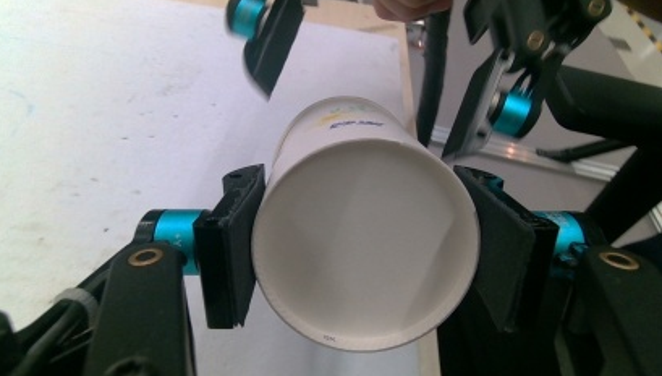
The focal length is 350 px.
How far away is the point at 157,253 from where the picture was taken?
0.07 m

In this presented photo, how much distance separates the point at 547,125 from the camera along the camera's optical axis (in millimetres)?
1247

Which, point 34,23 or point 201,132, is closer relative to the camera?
point 201,132

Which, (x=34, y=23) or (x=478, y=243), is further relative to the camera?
(x=34, y=23)

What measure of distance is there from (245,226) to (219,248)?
0.035ft

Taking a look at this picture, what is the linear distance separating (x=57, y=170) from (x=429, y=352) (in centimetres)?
27.3

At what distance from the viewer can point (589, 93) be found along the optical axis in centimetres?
31.4

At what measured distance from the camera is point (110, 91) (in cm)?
29.8

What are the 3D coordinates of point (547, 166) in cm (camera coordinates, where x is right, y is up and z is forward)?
(70.0, 7.1, 113.6)

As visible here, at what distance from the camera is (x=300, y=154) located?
8.2cm

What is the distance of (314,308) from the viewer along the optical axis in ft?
0.28

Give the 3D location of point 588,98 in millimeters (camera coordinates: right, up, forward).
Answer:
(227, 79, 309)

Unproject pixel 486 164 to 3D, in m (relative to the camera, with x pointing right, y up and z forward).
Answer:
(0.486, 0.073, 1.102)

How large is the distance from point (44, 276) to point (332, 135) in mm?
210

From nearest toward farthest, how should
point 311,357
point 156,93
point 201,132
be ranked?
point 311,357
point 201,132
point 156,93

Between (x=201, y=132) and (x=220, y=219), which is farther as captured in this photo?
(x=201, y=132)

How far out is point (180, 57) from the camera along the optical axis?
0.34m

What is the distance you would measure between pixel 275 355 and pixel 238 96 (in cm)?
22.1

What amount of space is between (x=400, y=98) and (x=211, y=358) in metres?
0.27

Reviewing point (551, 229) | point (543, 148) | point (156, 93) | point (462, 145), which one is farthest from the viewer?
point (543, 148)

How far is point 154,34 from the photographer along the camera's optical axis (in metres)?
0.36

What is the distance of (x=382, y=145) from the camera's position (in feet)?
0.26

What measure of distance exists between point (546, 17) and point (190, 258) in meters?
0.14
